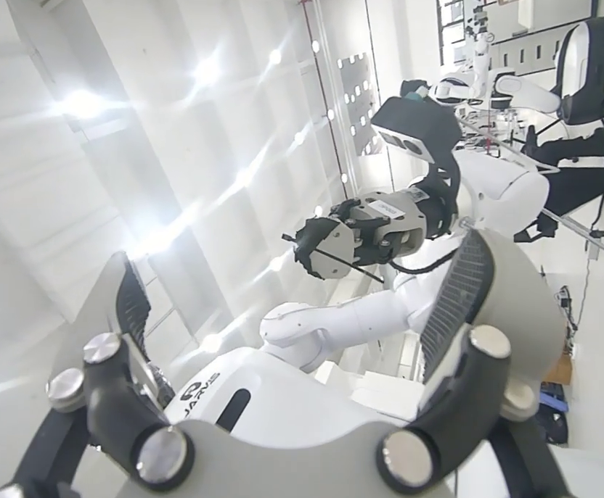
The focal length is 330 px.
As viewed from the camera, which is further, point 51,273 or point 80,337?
point 51,273

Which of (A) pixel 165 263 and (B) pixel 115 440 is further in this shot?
(A) pixel 165 263

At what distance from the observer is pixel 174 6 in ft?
15.588

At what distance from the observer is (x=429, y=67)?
21.460 feet

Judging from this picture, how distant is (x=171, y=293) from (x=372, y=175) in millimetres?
5534

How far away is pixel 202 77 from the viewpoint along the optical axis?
204.19 inches

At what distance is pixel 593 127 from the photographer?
262.4cm

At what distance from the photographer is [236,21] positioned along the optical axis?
221.64 inches

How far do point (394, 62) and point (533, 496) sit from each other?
8181 mm

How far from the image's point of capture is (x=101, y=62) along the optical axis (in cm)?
402.0

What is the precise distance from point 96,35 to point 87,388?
5.376 m

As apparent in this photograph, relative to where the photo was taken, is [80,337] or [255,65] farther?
[255,65]

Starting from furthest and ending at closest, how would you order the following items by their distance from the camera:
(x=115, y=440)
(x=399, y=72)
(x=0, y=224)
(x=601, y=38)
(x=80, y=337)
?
(x=399, y=72)
(x=0, y=224)
(x=601, y=38)
(x=80, y=337)
(x=115, y=440)

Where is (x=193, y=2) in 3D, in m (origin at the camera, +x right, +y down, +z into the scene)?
(-1.799, -4.088, 4.990)

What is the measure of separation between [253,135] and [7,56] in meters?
3.644

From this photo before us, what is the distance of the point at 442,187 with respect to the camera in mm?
325

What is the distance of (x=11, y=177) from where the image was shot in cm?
347.8

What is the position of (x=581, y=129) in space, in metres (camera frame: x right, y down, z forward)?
(2.309, -1.005, 2.707)

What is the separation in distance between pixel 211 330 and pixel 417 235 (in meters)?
6.064

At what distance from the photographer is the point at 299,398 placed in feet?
1.498

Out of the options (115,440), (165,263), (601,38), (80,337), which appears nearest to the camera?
(115,440)

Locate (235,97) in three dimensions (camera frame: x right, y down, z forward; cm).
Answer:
(-123.9, -282.8, 574.9)

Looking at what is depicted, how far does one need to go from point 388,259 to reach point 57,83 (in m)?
5.227
